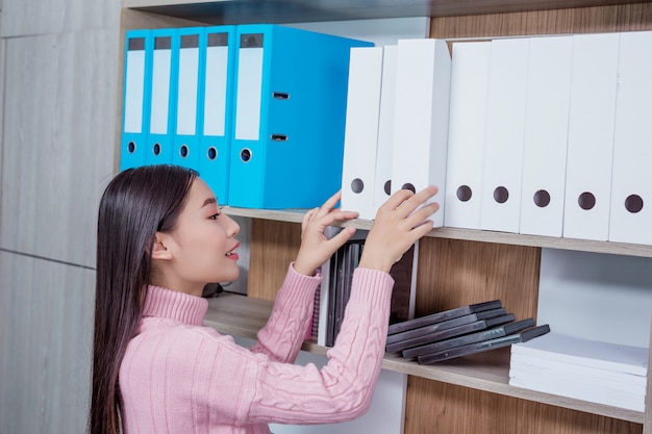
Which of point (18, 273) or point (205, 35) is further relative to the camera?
point (18, 273)

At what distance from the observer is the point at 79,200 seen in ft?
7.60

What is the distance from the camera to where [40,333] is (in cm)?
247

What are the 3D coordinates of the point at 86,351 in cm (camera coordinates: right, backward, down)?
(-70, -232, 39)

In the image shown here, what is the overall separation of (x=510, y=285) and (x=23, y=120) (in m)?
1.63

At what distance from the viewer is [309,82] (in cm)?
169

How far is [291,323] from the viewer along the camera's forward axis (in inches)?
66.6

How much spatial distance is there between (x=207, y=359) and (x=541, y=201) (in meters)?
0.62

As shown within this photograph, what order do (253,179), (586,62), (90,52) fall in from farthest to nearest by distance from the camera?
(90,52) > (253,179) > (586,62)

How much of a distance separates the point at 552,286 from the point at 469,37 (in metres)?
0.56

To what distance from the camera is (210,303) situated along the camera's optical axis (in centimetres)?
205

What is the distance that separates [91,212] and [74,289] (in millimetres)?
247

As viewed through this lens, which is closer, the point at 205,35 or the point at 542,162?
the point at 542,162

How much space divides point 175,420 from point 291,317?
38cm

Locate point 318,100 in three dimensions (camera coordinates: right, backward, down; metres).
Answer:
(-0.02, -1.71, -0.25)

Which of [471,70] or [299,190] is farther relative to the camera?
[299,190]

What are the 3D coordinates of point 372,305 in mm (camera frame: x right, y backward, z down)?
(81, -1394, 155)

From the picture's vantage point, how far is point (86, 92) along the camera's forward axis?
7.48ft

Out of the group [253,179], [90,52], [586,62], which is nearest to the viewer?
[586,62]

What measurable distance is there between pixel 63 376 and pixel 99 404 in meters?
0.99

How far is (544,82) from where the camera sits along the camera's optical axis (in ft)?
4.31

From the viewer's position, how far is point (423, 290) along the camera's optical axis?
5.99 feet

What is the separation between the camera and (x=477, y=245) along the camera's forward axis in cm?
175
